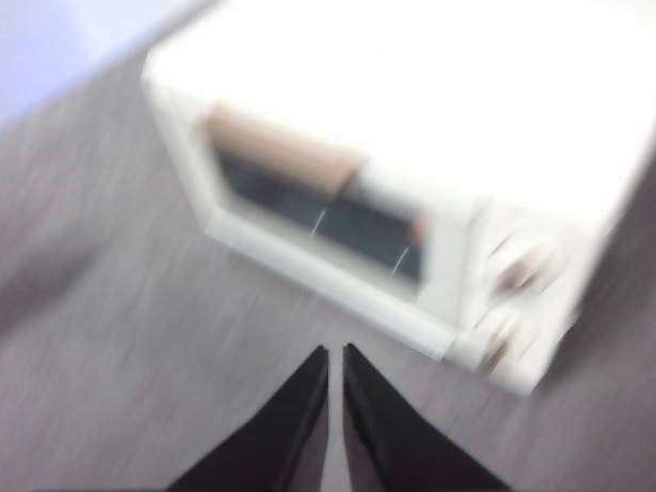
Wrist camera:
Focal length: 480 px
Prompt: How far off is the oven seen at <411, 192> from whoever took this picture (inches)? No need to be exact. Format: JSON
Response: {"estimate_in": 12}

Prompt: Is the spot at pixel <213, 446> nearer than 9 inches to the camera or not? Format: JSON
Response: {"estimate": false}

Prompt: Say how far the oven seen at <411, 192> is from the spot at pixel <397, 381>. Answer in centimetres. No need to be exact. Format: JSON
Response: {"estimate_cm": 18}

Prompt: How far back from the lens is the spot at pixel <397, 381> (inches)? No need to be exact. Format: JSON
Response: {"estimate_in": 16}

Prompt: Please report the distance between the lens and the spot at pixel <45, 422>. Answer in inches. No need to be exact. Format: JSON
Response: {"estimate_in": 17}

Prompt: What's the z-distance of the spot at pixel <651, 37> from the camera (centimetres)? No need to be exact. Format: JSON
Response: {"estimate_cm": 32}

